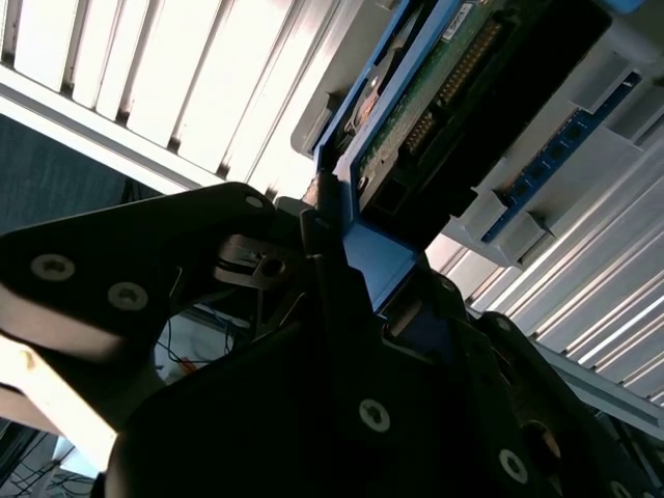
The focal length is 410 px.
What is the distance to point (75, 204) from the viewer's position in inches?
49.81

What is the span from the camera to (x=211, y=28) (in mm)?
262

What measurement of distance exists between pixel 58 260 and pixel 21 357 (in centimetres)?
1.7

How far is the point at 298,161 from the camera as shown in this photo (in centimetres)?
30.7

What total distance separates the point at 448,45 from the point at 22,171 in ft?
4.814

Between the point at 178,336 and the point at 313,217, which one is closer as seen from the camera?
the point at 313,217

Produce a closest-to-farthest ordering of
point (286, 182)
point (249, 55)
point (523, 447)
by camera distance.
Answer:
point (523, 447), point (249, 55), point (286, 182)

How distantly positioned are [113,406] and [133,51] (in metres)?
0.278

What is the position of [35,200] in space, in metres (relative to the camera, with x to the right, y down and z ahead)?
(-0.921, -0.144, 1.269)

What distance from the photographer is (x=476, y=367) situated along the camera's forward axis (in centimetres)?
8.4

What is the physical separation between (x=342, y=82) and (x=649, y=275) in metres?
0.303

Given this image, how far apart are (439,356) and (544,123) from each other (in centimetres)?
24.3

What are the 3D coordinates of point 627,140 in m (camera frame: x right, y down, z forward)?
(0.191, -0.068, 0.261)

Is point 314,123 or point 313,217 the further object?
point 314,123

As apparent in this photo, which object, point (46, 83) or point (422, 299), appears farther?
point (46, 83)

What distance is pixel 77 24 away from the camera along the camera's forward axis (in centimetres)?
26.4

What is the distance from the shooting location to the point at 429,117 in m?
0.108

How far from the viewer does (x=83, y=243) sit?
7.5 cm

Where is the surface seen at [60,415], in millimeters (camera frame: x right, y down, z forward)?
(-44, 28, 67)

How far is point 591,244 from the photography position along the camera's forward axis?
1.084 ft

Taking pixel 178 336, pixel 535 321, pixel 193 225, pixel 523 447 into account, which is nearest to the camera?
pixel 523 447

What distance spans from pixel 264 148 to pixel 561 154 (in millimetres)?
204

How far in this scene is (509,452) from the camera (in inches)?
2.68
